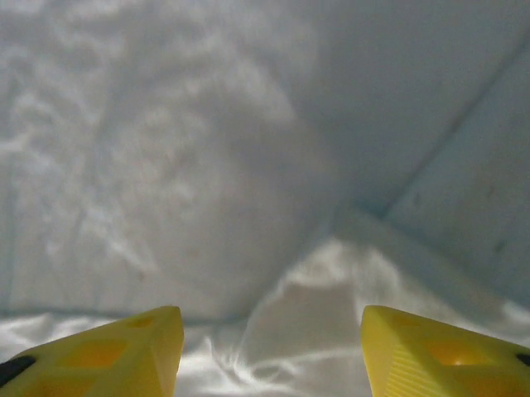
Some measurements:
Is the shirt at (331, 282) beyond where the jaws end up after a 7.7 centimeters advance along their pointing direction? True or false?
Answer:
False
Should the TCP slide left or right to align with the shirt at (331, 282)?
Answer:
Right for the shirt at (331, 282).
